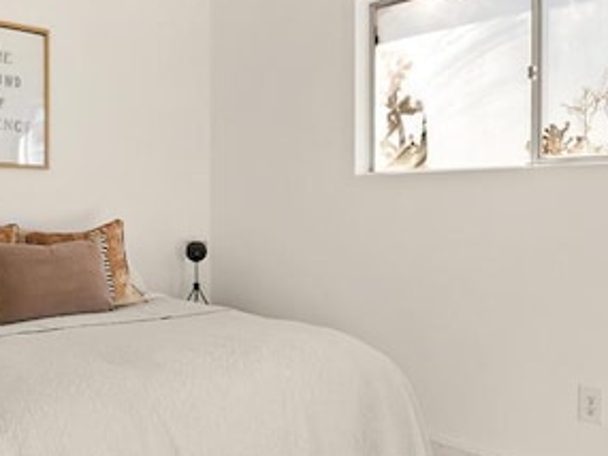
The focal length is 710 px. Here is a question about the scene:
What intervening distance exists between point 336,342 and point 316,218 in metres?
1.33

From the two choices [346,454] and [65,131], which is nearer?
[346,454]

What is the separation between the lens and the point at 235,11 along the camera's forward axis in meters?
4.23

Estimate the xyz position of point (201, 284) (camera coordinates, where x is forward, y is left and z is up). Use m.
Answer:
(4.42, 0.63, -0.35)

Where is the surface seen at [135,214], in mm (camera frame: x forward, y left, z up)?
(4104, 965, 80)

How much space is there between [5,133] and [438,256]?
2.22 meters

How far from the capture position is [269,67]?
4009mm

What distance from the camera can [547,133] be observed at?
287 cm

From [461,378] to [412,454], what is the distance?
627mm

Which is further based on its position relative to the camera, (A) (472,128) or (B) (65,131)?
(B) (65,131)

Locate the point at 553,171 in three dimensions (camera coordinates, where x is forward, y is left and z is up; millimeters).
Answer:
(2765, -972, 220)

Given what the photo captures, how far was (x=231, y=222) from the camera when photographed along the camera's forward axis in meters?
4.29

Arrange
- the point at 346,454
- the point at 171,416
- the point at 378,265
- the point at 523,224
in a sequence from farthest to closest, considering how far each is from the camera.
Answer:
the point at 378,265, the point at 523,224, the point at 346,454, the point at 171,416

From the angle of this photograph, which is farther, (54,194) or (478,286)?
(54,194)

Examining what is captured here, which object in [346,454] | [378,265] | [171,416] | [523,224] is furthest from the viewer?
[378,265]

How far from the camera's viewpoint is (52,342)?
2.33m

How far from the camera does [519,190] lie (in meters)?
2.87

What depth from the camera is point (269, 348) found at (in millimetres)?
2316

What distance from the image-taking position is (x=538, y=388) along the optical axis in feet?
9.25

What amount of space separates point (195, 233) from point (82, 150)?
0.87m

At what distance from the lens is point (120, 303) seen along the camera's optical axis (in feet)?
10.3

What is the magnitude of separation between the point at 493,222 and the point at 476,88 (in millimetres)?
639

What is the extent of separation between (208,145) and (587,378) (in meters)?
2.65
